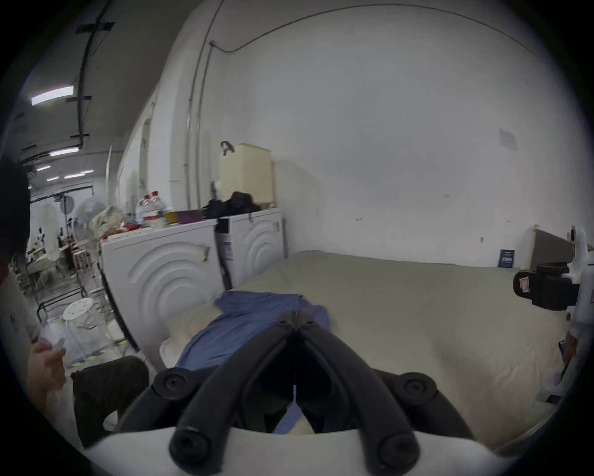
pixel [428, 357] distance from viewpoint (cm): 32.3
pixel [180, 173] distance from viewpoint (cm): 137.8
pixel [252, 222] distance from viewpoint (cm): 107.5
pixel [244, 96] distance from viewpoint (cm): 145.0
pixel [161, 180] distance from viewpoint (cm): 136.4
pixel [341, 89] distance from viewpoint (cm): 103.3
